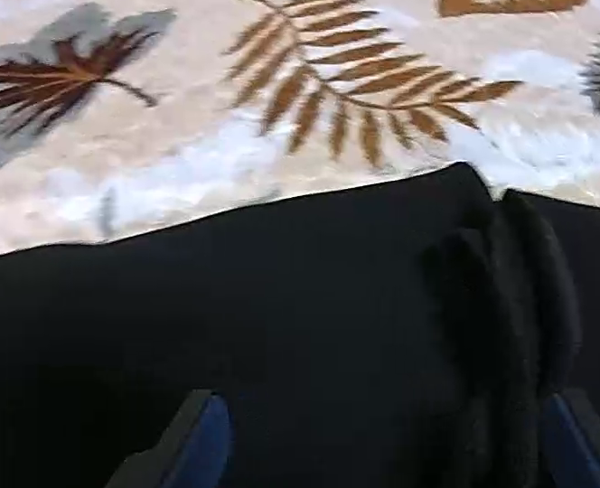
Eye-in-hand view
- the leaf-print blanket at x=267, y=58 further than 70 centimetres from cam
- No
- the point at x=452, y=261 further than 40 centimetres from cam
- No
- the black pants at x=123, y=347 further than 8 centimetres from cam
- Yes
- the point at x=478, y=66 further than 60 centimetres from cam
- No
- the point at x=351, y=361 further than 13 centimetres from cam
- Yes
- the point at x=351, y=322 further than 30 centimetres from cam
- No
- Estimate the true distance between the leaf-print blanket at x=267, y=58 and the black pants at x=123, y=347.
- Approx. 18.7 centimetres
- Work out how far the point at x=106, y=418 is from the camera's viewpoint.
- Approx. 15.1 centimetres
